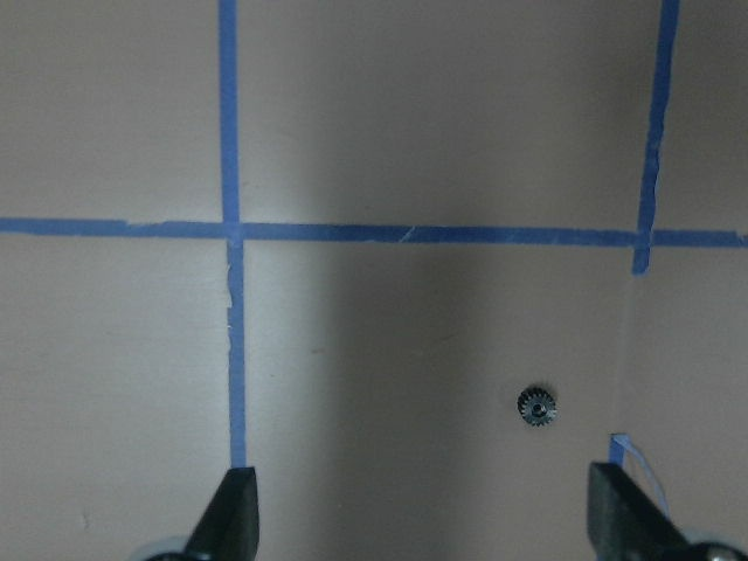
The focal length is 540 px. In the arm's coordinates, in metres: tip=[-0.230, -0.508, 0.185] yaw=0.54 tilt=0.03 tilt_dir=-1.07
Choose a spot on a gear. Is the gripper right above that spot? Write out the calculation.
Gear: at (535, 403)
Spot straight below the gripper: (399, 333)
Offset right in the image ≈ 0.084 m
Offset up in the image ≈ -0.045 m
Image right, in the arm's axes = (cos(yaw), sin(yaw)) = (cos(0.54), sin(0.54)) = (0.858, 0.514)
Image up, in the arm's axes = (-sin(yaw), cos(yaw)) = (-0.514, 0.858)
Move = offset right · image right + offset up · image up = 0.084 · (0.858, 0.514) + (-0.045) · (-0.514, 0.858) = (0.095, 0.005) m
Target = tip + move = (-0.230, -0.508) + (0.095, 0.005) = (-0.135, -0.503) m
Length of the move = √(0.095² + 0.005²) = 0.095 m
Lined up (within 0.02 m)? 0.095 ≥ 0.02, so no
